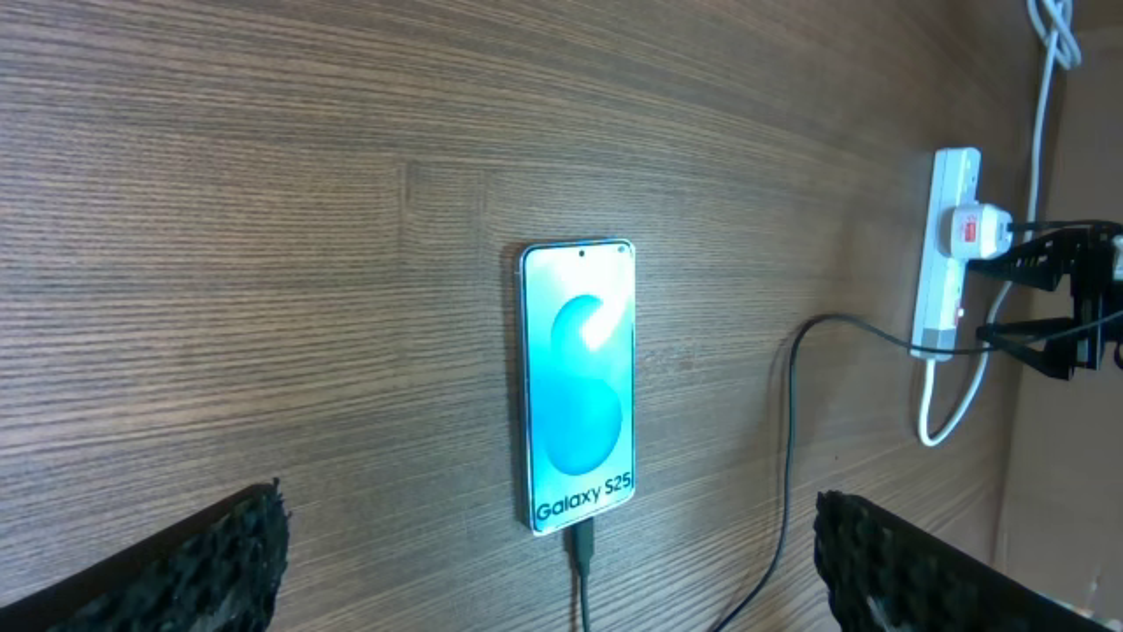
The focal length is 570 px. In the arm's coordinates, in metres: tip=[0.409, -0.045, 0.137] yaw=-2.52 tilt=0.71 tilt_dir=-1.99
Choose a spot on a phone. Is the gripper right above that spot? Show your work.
Phone: at (574, 274)
Spot straight below the gripper: (322, 365)
Offset right in the picture: about 0.116 m
Offset up in the picture: about 0.033 m
Picture right, in the arm's axes = (cos(yaw), sin(yaw)) = (cos(-2.52), sin(-2.52)) = (-0.813, -0.582)
Picture up, in the arm's axes = (-sin(yaw), cos(yaw)) = (0.582, -0.813)
Move = offset right * picture right + offset up * picture up = 0.116 * (-0.813, -0.582) + 0.033 * (0.582, -0.813) = (-0.075, -0.094) m
Goal = tip + move = (0.409, -0.045) + (-0.075, -0.094) = (0.334, -0.139) m
Distance to move = sqrt((-0.075)^2 + (-0.094)^2) = 0.120 m
Lined up (within 0.02 m)? 0.120 >= 0.02, so no
